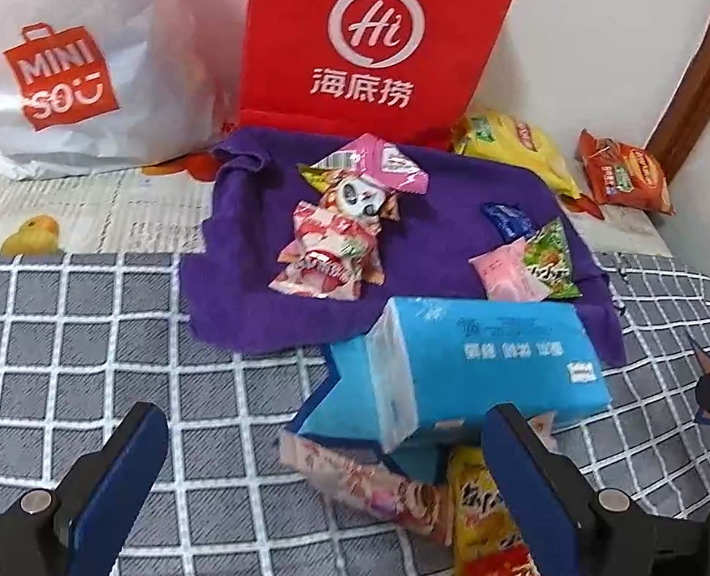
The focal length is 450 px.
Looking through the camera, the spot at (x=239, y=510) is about 9 inches away.
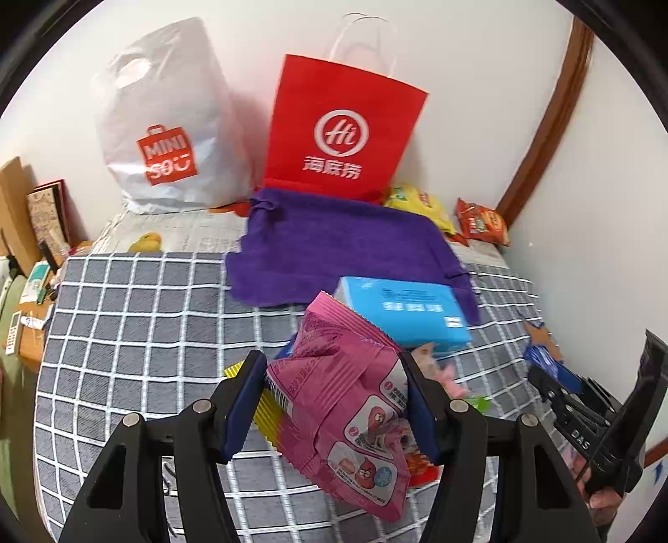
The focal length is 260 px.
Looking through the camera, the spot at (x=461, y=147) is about 20 inches away.
